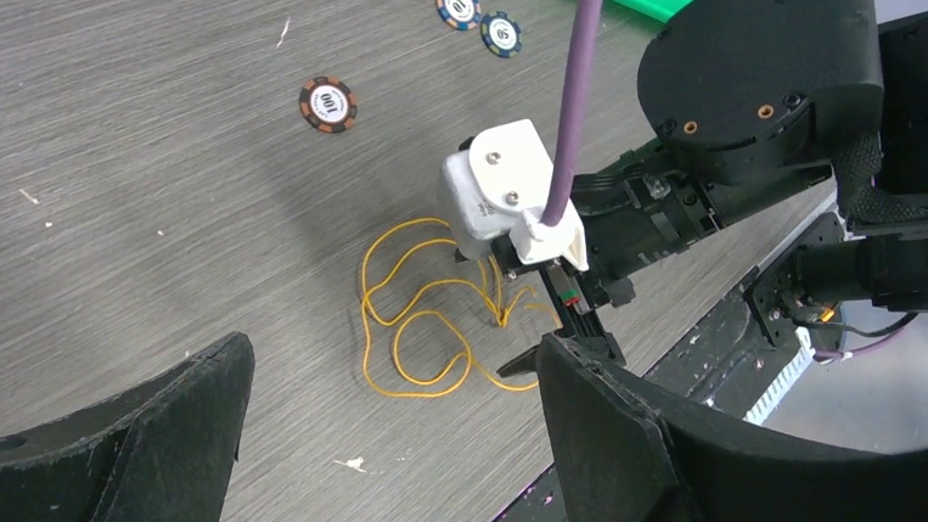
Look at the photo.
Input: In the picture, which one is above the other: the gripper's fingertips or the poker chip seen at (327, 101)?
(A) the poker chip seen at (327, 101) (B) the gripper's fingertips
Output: A
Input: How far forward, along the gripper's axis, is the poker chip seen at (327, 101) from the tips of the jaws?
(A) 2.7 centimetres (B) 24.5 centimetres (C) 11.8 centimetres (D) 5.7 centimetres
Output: B
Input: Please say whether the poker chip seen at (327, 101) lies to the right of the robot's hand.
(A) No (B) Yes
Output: A
